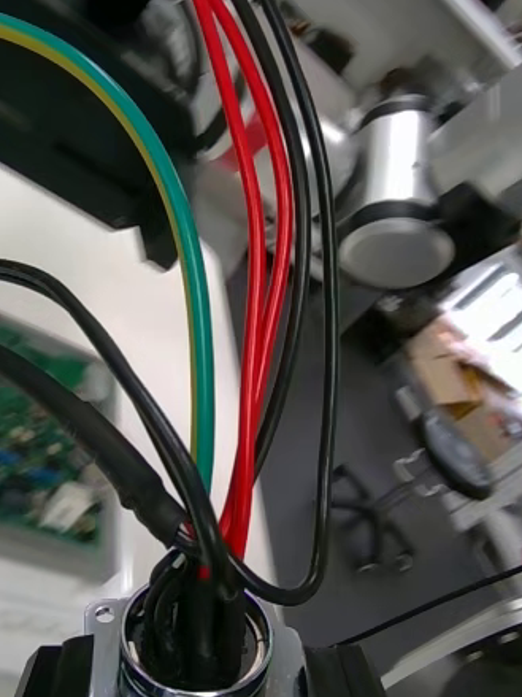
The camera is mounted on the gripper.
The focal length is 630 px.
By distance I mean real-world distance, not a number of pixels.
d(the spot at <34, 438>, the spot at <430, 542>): 1.996 m.
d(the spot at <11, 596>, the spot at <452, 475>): 1.203 m.
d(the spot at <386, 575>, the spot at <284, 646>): 1.834 m.
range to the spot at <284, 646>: 0.107 m.
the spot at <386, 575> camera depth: 1.799 m.
